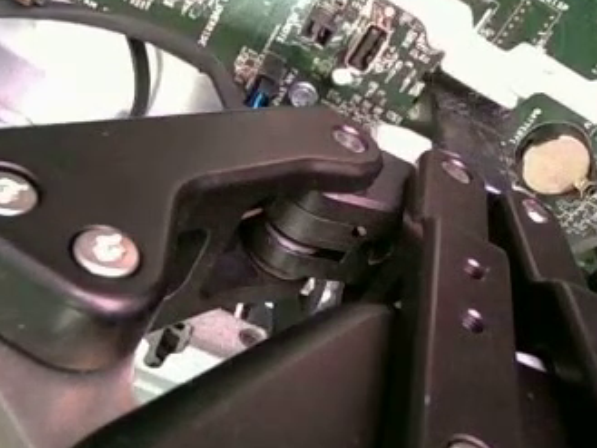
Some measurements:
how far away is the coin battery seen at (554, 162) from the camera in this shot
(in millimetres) 197 millimetres
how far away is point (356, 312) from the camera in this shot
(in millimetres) 88 millimetres
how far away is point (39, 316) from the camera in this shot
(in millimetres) 71 millimetres
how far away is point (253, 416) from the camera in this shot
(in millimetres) 68 millimetres
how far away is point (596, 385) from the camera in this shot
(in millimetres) 81 millimetres
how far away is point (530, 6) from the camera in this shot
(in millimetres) 176 millimetres
